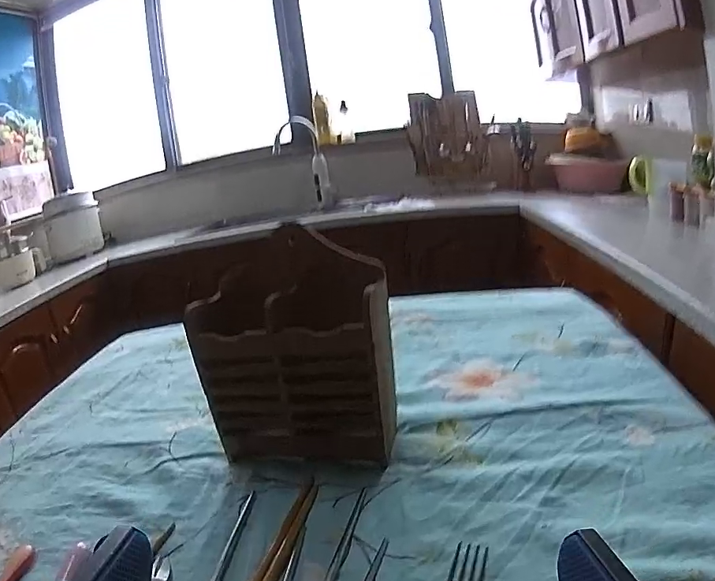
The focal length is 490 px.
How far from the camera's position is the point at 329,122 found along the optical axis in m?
1.819

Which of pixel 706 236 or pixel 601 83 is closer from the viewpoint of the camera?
pixel 706 236

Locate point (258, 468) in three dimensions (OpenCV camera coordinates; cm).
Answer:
(-7.6, 13.4, 34.6)

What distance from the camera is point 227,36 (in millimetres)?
1872

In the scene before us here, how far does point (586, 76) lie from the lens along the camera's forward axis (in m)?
1.740

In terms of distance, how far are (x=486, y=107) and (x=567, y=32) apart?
56.7cm

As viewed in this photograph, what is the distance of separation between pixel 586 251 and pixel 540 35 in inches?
48.25

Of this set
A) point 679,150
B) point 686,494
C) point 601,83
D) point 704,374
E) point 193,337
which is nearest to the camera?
point 686,494

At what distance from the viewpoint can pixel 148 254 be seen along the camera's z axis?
1.472 m

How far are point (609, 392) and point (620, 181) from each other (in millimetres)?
1384

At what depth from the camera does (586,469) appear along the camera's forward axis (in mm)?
289

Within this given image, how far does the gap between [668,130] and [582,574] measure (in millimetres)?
1567

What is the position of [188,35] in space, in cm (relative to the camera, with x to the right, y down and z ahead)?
(-73.6, -118.5, 188.0)

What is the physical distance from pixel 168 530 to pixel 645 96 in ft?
5.645

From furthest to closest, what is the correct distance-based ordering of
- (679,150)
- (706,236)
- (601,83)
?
(601,83) → (679,150) → (706,236)

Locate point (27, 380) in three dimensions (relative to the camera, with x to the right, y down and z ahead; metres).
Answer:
(-0.879, 0.195, 1.056)

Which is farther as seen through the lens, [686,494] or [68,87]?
[68,87]

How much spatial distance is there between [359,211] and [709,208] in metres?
0.993

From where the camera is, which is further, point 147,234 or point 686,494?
point 147,234

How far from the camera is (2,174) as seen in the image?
1.674 metres

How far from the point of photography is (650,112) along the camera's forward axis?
1310 mm

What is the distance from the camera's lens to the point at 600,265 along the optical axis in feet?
2.473

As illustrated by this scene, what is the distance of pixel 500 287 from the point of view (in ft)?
4.515
